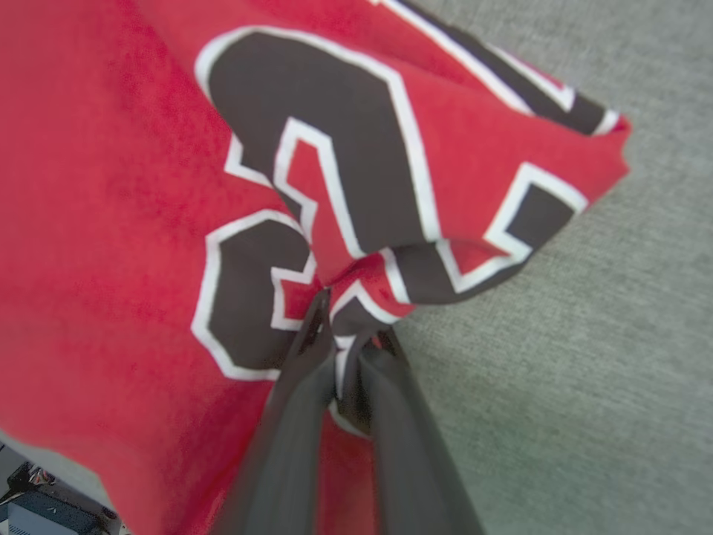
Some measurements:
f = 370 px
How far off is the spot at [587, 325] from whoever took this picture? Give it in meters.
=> 0.080 meters
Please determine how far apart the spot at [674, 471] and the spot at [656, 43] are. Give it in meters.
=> 0.091 meters
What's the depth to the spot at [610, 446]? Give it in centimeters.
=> 8.5 centimeters
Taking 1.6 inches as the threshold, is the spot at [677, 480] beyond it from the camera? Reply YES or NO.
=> YES
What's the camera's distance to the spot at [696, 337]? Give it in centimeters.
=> 7.7 centimeters
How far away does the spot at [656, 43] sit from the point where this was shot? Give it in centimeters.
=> 6.8 centimeters
